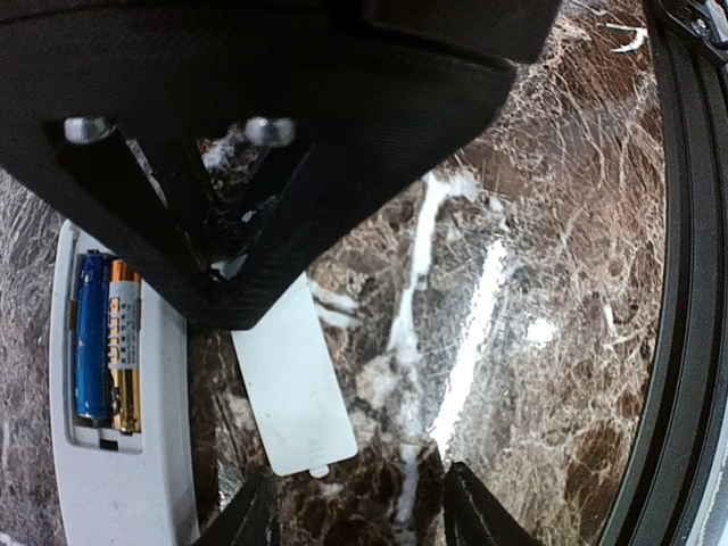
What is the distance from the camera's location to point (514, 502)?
0.099m

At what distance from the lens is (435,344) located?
10.8 cm

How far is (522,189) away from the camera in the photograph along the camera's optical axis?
121mm

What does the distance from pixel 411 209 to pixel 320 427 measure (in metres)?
0.068

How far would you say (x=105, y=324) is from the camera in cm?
8.4

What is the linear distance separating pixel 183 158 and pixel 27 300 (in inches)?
3.19

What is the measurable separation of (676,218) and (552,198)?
0.229 ft

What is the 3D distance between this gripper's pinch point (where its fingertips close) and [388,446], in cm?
1.3

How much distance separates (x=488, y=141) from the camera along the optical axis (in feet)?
0.408

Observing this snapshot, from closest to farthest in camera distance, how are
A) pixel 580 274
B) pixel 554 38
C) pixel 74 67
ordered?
1. pixel 74 67
2. pixel 580 274
3. pixel 554 38

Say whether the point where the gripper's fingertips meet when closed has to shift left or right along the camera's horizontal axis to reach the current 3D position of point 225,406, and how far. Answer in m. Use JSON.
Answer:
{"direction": "left", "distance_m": 0.038}

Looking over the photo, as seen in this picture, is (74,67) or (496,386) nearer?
(74,67)

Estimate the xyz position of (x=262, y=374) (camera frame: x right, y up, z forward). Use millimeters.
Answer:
(-25, -27, 101)

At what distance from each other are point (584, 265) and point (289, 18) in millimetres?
124

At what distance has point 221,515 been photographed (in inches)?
2.59

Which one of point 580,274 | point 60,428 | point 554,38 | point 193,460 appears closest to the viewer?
point 60,428

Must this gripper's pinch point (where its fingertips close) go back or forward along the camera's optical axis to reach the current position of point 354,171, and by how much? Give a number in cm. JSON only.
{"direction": "back", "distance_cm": 4.6}

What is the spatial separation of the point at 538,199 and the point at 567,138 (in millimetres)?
34

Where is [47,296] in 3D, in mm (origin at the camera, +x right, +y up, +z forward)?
(-101, -7, 101)

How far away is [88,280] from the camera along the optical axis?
3.34 inches

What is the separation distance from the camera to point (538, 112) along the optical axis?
0.427ft

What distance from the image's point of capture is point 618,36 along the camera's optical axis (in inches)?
5.92

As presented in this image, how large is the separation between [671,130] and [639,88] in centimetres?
2.6

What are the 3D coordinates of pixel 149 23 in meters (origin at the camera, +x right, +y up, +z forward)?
(-0.017, 0.021, 0.025)

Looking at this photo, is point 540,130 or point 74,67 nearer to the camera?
point 74,67

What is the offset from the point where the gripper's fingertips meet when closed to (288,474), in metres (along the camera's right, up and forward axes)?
(-0.021, -0.001, 0.004)

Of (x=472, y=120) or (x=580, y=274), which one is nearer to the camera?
(x=472, y=120)
